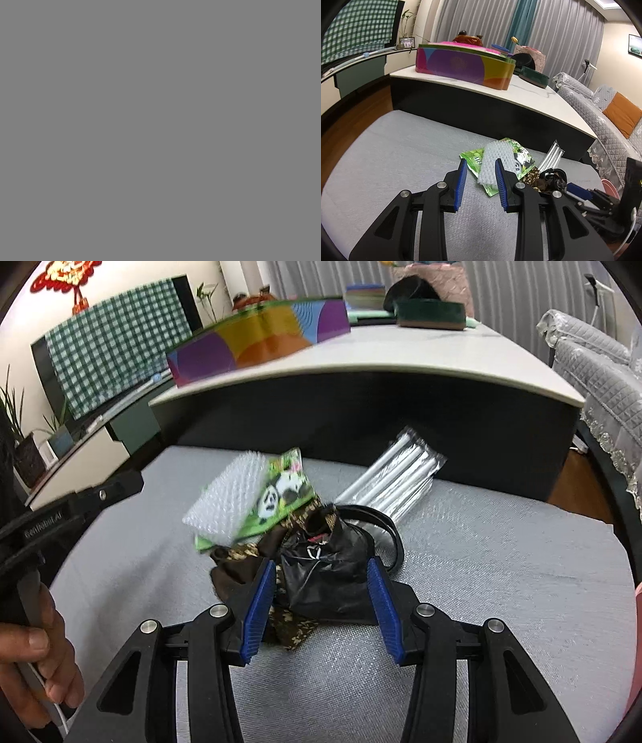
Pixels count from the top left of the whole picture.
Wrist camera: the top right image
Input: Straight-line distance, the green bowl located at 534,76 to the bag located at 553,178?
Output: About 43.9 cm.
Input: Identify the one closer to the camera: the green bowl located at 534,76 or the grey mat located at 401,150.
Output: The grey mat.
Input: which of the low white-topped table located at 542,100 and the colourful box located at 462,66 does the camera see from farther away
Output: The low white-topped table.
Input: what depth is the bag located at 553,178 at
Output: About 17.5 cm.
